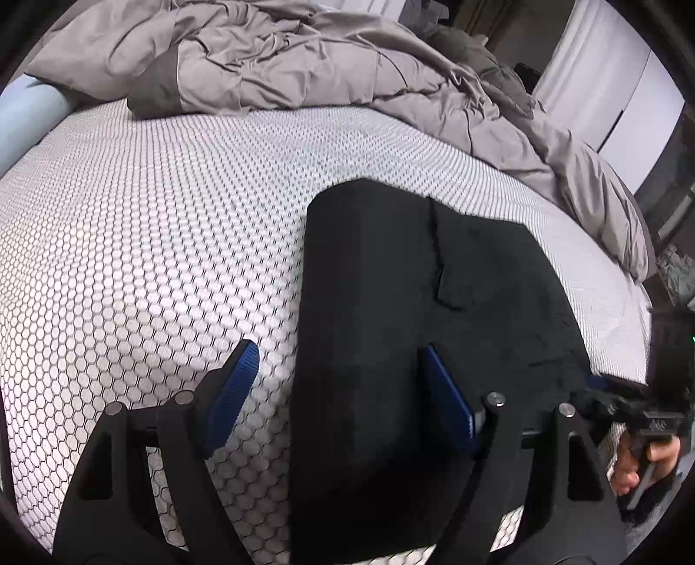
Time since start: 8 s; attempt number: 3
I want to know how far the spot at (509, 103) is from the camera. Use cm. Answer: 50.6
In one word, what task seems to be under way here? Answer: Folding
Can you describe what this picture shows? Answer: A dark folded piece of fabric lies on a white textured mattress, with gripper jaws in the foreground, bunched greyish bedding behind and a hand holding a similar device at the right.
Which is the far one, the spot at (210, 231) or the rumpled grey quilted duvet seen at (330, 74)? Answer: rumpled grey quilted duvet seen at (330, 74)
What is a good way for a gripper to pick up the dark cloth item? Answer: Pinch an edge and lift gently
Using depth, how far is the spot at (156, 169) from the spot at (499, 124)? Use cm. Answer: 72.9
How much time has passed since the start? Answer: 8 seconds have passed since the start.
